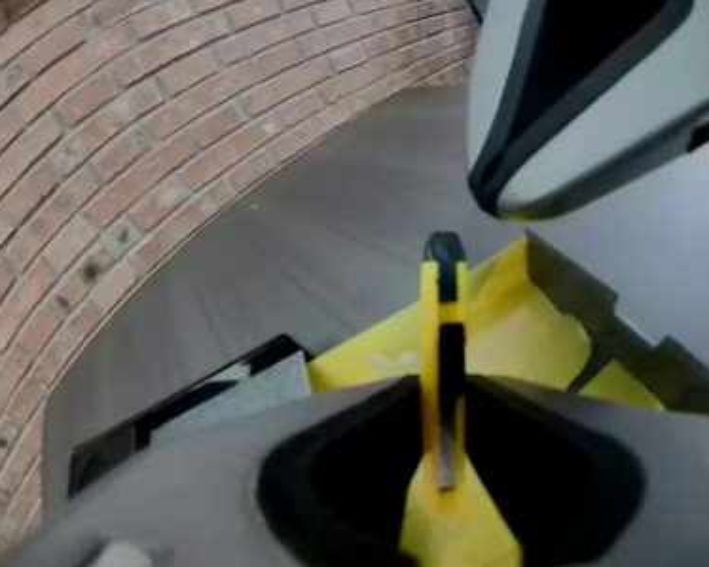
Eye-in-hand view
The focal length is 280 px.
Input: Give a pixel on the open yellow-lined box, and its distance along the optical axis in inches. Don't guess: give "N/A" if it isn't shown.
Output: (645, 347), 4 inches
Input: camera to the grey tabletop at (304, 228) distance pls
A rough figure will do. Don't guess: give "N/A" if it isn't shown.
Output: about 16 inches
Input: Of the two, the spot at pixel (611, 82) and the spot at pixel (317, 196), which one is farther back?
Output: the spot at pixel (317, 196)
